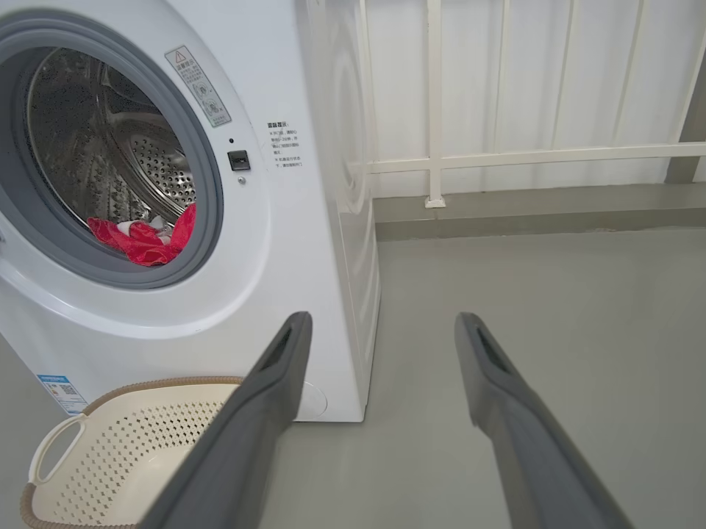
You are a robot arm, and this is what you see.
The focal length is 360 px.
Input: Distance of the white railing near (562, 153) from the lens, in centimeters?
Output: 126.1 cm
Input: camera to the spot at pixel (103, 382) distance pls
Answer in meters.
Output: 0.649 m
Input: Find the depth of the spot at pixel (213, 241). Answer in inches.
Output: 19.7 in
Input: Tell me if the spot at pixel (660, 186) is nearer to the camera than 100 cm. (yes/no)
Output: No
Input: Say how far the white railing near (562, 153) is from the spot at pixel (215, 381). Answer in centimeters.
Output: 131.2 cm
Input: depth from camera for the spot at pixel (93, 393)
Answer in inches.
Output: 26.4 in
